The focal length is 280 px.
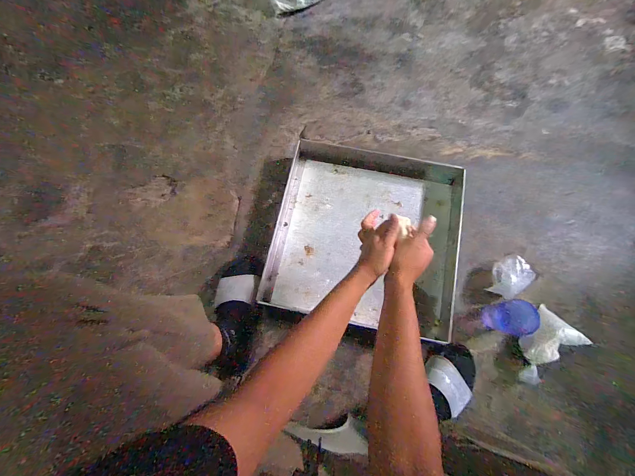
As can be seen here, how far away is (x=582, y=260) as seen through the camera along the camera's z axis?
0.708 m

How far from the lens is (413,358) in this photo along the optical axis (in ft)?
1.373

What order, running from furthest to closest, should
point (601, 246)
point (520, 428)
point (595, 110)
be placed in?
point (595, 110) → point (601, 246) → point (520, 428)

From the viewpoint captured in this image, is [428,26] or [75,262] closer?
[75,262]

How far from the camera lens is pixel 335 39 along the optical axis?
912 mm

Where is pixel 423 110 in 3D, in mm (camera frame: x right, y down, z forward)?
(319, -381, 838)

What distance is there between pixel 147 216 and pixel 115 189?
12.3 centimetres

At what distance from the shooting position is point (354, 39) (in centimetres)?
90.5

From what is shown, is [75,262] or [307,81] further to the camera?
[307,81]

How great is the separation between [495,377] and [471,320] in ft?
0.425

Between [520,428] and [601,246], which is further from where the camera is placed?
[601,246]

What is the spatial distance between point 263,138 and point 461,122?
0.582 m

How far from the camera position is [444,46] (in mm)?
897

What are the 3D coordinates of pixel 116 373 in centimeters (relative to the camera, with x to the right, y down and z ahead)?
(-25.0, 16.8, 34.7)

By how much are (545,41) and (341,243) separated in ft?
3.090

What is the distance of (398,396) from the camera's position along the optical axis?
1.327 ft

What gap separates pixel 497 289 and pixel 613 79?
783 mm

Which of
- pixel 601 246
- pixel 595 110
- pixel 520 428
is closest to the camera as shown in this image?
pixel 520 428

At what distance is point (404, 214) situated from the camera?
771mm

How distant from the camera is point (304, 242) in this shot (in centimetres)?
75.1

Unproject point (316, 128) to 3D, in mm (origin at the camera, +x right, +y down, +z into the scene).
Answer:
(-2, -319, 818)

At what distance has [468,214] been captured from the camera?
761mm

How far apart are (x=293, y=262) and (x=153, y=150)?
0.542 metres
